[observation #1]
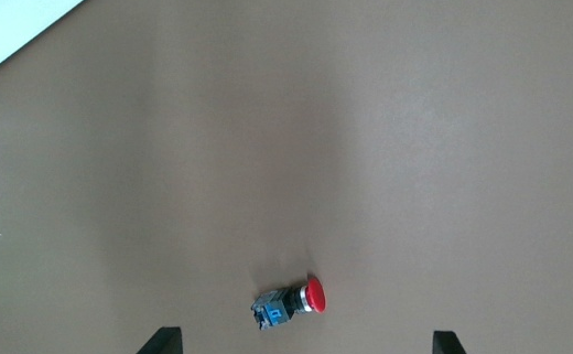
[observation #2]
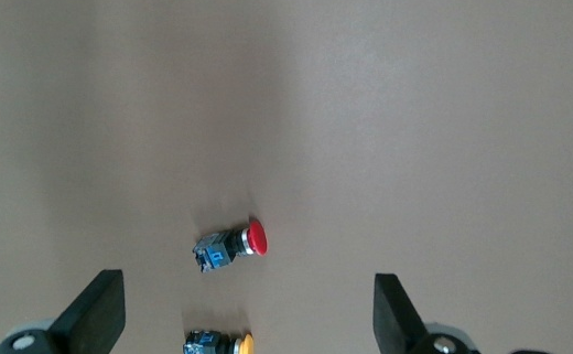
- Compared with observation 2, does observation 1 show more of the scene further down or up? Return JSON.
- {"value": "up"}
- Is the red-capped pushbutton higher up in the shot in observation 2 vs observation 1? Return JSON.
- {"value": "yes"}
